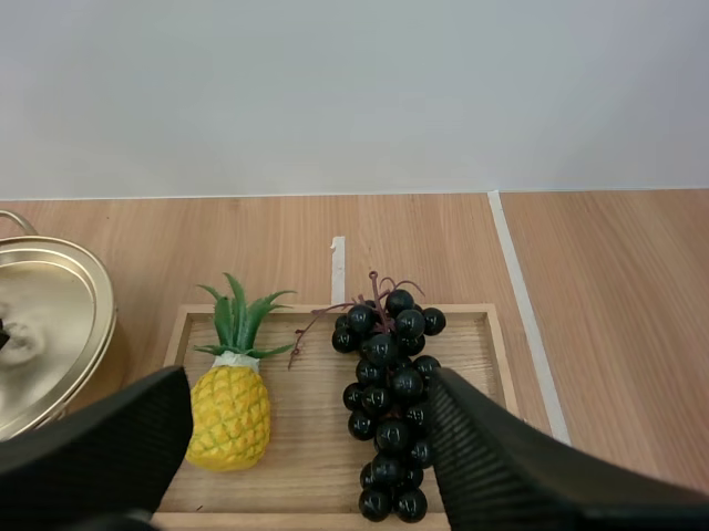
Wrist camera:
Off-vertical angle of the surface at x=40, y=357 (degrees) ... 85 deg
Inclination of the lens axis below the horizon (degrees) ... 54 deg
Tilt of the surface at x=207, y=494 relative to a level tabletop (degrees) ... 1 deg
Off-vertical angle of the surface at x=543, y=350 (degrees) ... 90 deg
